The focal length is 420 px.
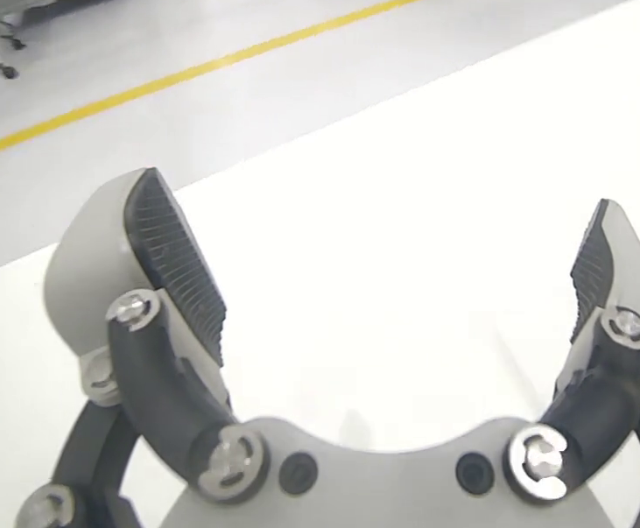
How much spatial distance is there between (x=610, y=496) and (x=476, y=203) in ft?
0.719

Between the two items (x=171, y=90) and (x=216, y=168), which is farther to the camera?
(x=171, y=90)

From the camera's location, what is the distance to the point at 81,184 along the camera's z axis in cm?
169.8

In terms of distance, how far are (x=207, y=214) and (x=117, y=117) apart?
1.781 metres

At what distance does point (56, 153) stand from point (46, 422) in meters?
1.851

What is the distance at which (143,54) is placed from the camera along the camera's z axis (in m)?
2.163

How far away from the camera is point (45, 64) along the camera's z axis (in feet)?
7.602

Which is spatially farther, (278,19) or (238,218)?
(278,19)

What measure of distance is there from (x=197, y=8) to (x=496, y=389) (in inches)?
107.94

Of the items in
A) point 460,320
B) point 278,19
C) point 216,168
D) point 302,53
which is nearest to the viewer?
point 460,320

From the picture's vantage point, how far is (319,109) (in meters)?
1.616

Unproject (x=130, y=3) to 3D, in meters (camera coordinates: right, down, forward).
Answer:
(-1.213, -1.627, 2.574)

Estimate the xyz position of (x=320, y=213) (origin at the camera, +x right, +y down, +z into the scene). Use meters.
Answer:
(0.000, -0.045, 0.378)

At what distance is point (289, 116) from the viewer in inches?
64.62

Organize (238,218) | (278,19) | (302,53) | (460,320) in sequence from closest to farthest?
1. (460,320)
2. (238,218)
3. (302,53)
4. (278,19)

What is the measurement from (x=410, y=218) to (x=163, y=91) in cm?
192.0

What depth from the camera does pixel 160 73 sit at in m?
2.035

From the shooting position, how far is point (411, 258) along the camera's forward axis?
333 millimetres

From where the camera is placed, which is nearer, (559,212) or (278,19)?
(559,212)

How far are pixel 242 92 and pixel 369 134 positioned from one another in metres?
1.555

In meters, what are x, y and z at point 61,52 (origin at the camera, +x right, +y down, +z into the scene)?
(-1.446, -1.167, 2.363)

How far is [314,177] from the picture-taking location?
15.86 inches

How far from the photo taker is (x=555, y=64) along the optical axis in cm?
41.6
